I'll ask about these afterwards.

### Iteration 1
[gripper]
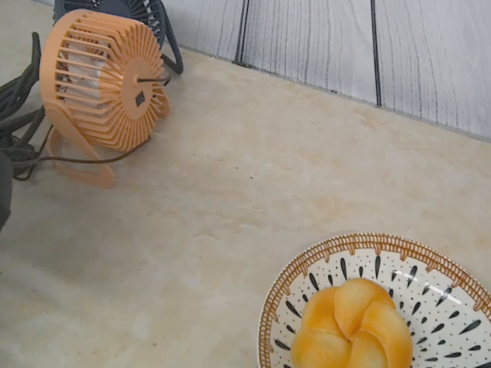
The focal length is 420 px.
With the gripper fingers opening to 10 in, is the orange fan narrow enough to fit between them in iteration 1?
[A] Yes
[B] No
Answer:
[A]
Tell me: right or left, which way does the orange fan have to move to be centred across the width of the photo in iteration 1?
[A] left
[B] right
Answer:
[B]

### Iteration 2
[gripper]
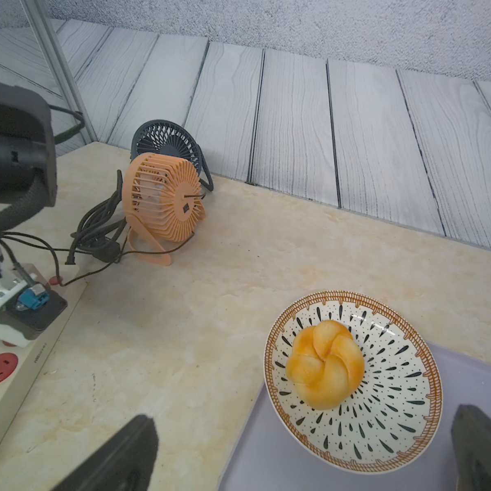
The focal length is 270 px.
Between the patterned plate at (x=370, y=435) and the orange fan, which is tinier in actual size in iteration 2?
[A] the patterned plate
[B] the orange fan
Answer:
[B]
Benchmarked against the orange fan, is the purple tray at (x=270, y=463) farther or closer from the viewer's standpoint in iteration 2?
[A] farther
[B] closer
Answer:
[B]
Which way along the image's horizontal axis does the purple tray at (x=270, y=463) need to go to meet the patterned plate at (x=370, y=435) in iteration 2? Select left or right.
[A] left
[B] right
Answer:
[B]
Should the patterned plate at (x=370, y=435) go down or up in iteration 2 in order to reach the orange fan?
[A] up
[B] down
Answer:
[A]
